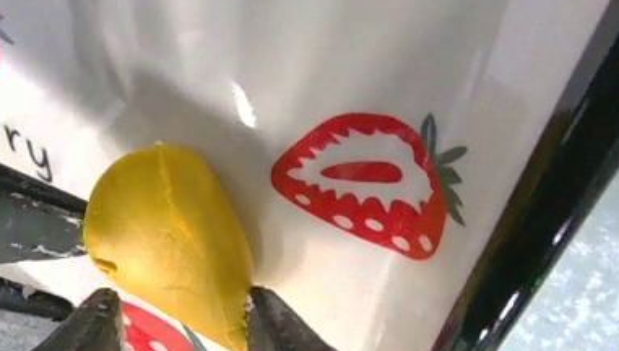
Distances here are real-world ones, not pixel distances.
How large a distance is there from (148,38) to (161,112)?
0.019m

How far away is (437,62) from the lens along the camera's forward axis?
0.350ft

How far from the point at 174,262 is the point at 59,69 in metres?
0.058

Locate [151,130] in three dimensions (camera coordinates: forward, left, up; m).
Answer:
(0.157, 0.036, 0.010)

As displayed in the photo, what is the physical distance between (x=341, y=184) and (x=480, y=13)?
0.045m

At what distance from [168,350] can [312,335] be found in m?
0.132

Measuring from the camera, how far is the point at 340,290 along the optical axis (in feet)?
0.507

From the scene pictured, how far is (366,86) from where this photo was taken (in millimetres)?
116

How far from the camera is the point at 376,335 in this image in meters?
0.156

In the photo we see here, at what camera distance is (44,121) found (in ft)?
0.597

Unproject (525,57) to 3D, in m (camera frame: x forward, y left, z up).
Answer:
(0.096, -0.027, 0.015)

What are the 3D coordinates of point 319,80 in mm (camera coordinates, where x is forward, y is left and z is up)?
(121, -1, 16)

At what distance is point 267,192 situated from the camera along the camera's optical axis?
14.8cm

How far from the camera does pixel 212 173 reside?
15.0cm

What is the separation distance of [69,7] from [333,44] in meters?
0.065

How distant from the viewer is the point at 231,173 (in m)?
0.150

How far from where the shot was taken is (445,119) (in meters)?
0.111
